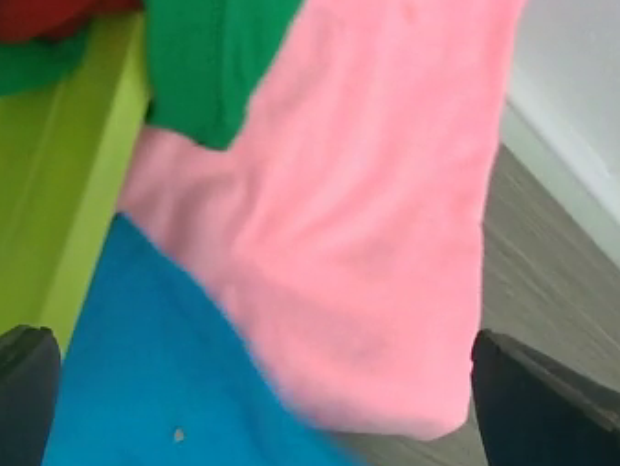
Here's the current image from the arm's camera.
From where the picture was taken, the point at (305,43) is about 27 centimeters away.
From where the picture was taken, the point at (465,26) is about 31 centimeters away.
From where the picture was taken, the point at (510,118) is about 39 centimeters away.
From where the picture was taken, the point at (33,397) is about 13 centimeters away.
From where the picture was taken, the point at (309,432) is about 28 centimeters away.
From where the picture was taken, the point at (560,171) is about 41 centimeters away.
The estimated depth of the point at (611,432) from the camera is 9 centimeters.
